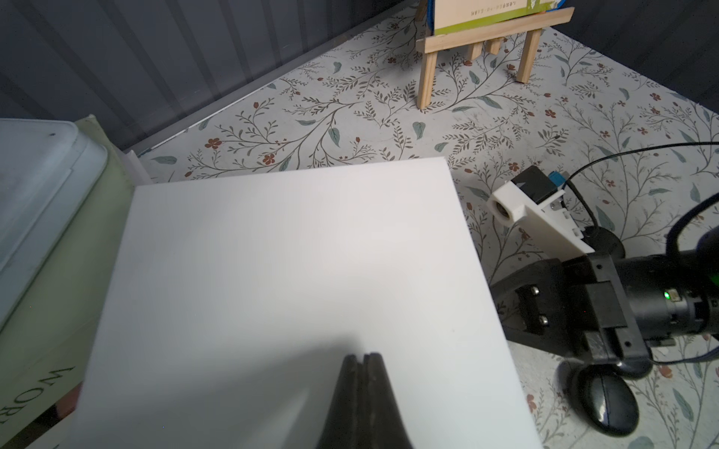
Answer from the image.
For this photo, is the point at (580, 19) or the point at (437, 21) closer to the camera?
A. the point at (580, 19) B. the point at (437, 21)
B.
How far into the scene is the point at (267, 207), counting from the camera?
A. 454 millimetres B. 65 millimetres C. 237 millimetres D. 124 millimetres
D.
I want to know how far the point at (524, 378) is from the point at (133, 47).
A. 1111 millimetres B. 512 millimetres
B.
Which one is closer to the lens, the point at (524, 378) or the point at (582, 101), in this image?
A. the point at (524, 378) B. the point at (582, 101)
A.
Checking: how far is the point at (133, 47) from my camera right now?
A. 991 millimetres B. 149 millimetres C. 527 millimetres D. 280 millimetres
D.
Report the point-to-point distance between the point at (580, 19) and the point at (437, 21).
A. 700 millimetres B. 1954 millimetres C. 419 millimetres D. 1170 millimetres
C.
